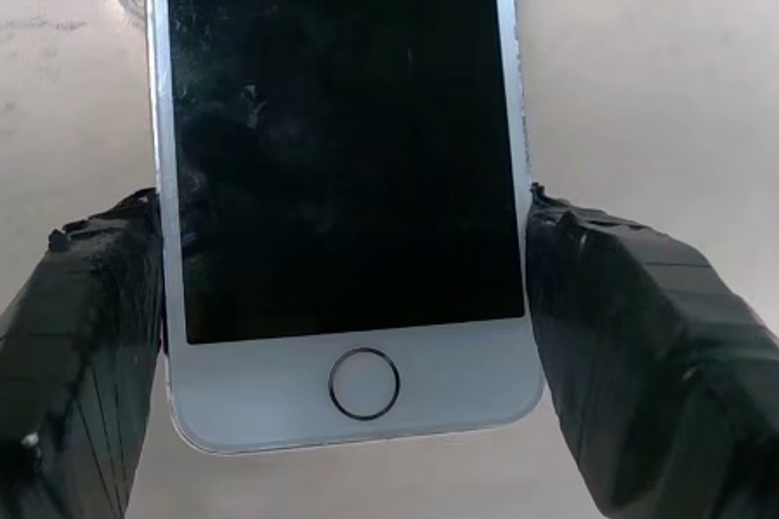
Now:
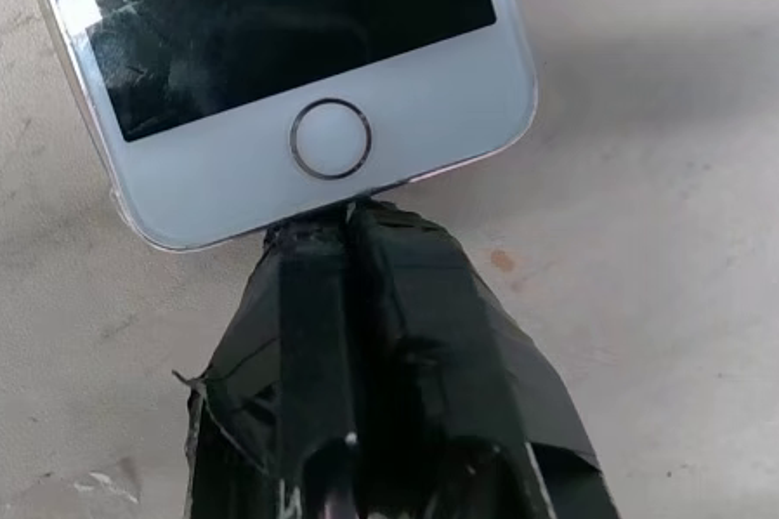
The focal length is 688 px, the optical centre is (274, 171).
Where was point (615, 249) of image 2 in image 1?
hidden
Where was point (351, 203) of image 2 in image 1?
on the gripper
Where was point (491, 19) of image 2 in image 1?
moved
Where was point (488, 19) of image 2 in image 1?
moved
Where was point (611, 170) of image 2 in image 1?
hidden
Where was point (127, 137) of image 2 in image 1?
moved
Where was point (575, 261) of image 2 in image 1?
hidden
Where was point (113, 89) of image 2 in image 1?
moved
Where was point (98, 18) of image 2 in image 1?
moved
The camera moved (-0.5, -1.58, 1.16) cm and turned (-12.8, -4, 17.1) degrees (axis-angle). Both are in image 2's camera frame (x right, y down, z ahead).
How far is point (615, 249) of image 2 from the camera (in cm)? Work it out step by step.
Same point in image 1: hidden, so can't triangulate
Depth ≈ 11.0 cm
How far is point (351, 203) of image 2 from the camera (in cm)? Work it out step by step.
Same point in image 1: it moves with the camera, so can't triangulate
Depth ≈ 9.1 cm
